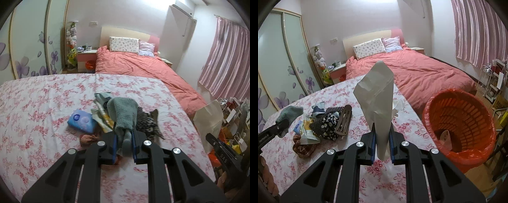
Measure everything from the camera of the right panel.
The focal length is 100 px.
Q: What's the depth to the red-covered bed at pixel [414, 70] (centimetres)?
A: approx. 108.8 cm
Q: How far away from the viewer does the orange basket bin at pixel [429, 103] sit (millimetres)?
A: approx. 280 mm
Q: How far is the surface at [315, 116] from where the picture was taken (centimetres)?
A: approx. 25.1 cm
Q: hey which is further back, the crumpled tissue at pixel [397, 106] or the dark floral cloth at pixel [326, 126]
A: the crumpled tissue
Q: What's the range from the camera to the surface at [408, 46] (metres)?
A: approx. 2.221 m
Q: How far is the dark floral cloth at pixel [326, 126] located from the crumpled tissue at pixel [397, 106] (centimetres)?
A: approx. 20.2 cm
